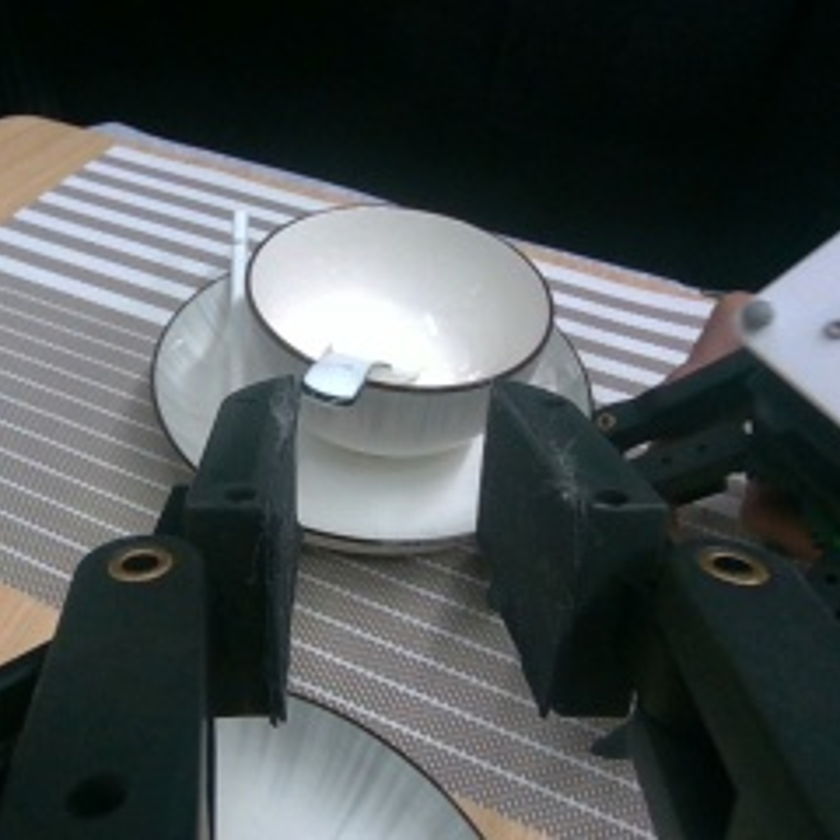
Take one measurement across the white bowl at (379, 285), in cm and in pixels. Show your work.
True size: about 10.5 cm
Edge pixels: (257, 332), (547, 332)
Size in pixels = 547 - 257 = 290 px
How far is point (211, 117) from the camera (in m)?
1.406
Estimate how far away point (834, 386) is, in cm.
15.6
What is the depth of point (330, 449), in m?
0.311
